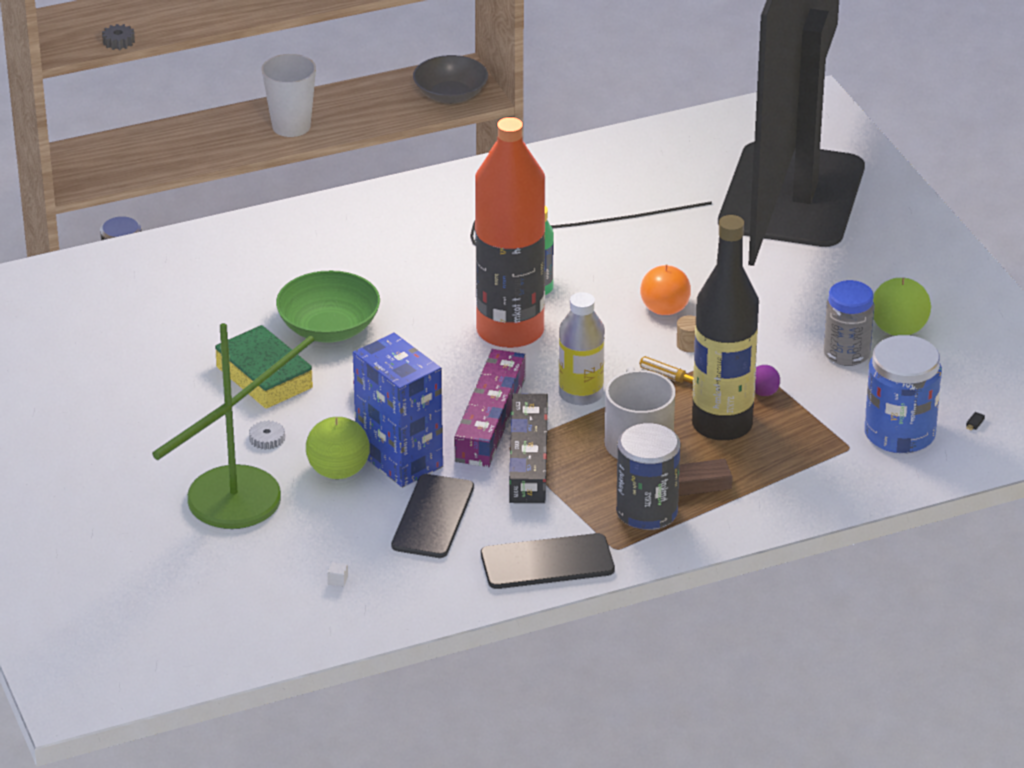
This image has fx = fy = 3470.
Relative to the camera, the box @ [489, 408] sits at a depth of 14.0 feet.
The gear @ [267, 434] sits 14.0 feet from the camera.
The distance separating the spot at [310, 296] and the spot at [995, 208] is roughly 5.8 feet.
